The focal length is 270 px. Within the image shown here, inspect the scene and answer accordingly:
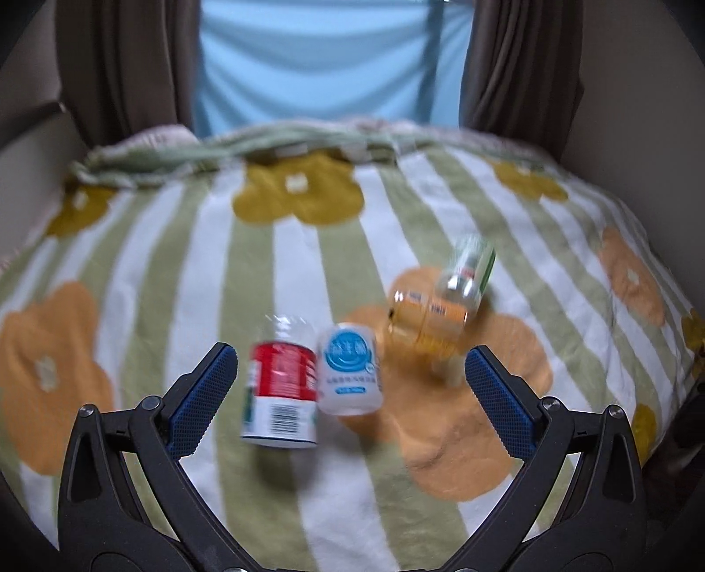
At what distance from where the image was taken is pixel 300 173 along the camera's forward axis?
518 mm

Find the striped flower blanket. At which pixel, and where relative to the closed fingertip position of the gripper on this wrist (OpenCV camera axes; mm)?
(308,497), offset (-40, 168, 45)

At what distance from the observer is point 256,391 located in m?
0.198

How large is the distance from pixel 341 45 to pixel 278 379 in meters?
1.067

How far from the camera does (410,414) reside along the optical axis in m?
0.244

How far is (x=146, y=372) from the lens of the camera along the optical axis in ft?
0.776

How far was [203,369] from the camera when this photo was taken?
86 mm

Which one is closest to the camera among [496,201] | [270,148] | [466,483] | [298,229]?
[466,483]

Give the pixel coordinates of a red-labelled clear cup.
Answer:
(282, 391)

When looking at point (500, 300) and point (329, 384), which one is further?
point (500, 300)

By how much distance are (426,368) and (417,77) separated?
43.37 inches

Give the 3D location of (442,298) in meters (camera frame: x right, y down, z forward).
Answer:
(0.098, 0.032, 0.290)

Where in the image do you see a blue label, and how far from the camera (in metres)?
(347, 369), 0.216 metres

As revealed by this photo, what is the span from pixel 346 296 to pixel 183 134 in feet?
2.035

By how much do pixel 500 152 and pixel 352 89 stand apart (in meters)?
0.595

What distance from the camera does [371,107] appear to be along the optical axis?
0.949 m

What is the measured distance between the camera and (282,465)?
0.648 feet

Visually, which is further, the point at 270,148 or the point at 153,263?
the point at 270,148

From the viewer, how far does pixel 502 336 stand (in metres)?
0.301

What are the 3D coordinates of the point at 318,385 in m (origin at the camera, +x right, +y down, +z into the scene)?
(-0.031, 0.100, 0.219)
